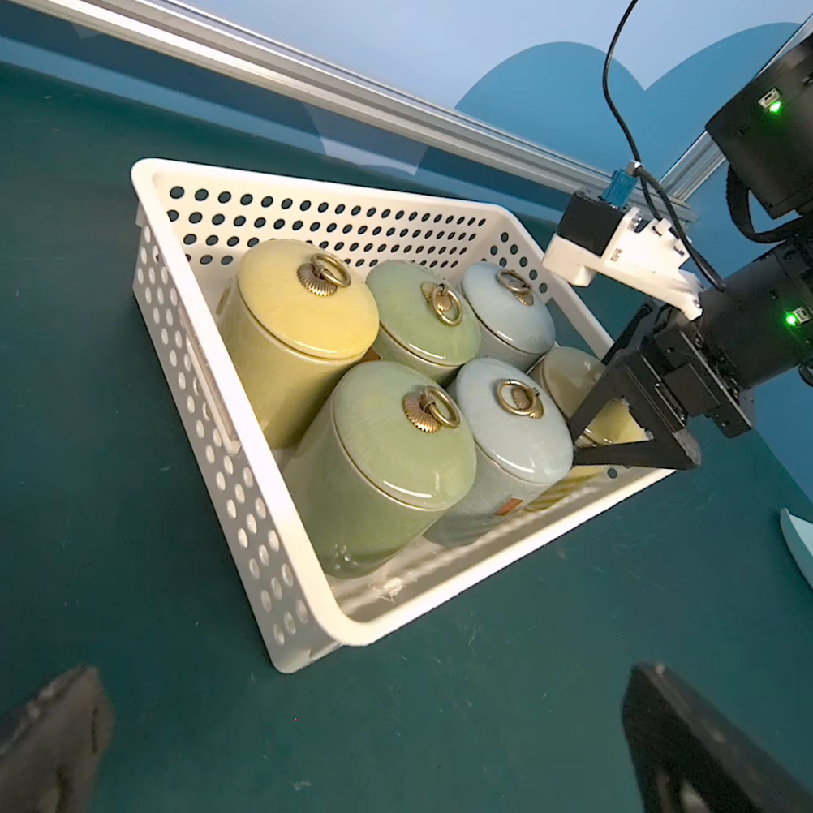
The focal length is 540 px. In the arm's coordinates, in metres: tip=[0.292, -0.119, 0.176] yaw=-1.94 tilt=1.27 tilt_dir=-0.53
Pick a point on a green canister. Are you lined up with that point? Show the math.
Green canister: at (379, 470)
Where the gripper would land if lowered vertically: (165, 805)
Offset right in the picture: about 0.046 m
Offset up in the picture: about 0.102 m
Picture right, in the arm's axes = (cos(yaw), sin(yaw)) = (cos(-1.94), sin(-1.94)) = (-0.361, -0.933)
Picture up, in the arm's axes = (-sin(yaw), cos(yaw)) = (0.933, -0.361)
Move = offset right * picture right + offset up * picture up = 0.046 * (-0.361, -0.933) + 0.102 * (0.933, -0.361) = (0.079, -0.080) m
New position = tip + move = (0.292, -0.119) + (0.079, -0.080) = (0.371, -0.199) m
Length of the move = sqrt(0.079^2 + (-0.080)^2) = 0.112 m
Lined up (within 0.02 m)? 0.112 >= 0.02, so no
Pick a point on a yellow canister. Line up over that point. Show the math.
Yellow canister: at (298, 314)
Where the gripper would land if lowered vertically: (165, 805)
Offset right in the picture: about 0.001 m
Offset up in the picture: about 0.166 m
Picture right, in the arm's axes = (cos(yaw), sin(yaw)) = (cos(-1.94), sin(-1.94)) = (-0.361, -0.933)
Picture up, in the arm's axes = (-sin(yaw), cos(yaw)) = (0.933, -0.361)
Move = offset right * picture right + offset up * picture up = 0.001 * (-0.361, -0.933) + 0.166 * (0.933, -0.361) = (0.155, -0.061) m
New position = tip + move = (0.292, -0.119) + (0.155, -0.061) = (0.447, -0.180) m
Length of the move = sqrt(0.155^2 + (-0.061)^2) = 0.167 m
Lined up before moving (within 0.02 m)? 0.167 >= 0.02, so no
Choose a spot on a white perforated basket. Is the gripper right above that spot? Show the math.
White perforated basket: at (206, 209)
Where the gripper would land if lowered vertically: (165, 805)
Offset right in the picture: about -0.054 m (measured in the arm's xy plane; from this camera angle, the point appears right of the landing spot)
Offset up in the picture: about 0.256 m
Picture right, in the arm's axes = (cos(yaw), sin(yaw)) = (cos(-1.94), sin(-1.94)) = (-0.361, -0.933)
Picture up, in the arm's axes = (-sin(yaw), cos(yaw)) = (0.933, -0.361)
Move = offset right * picture right + offset up * picture up = -0.054 * (-0.361, -0.933) + 0.256 * (0.933, -0.361) = (0.258, -0.042) m
New position = tip + move = (0.292, -0.119) + (0.258, -0.042) = (0.550, -0.161) m
Length of the move = sqrt(0.258^2 + (-0.042)^2) = 0.261 m
Lined up (within 0.02 m)? 0.261 >= 0.02, so no
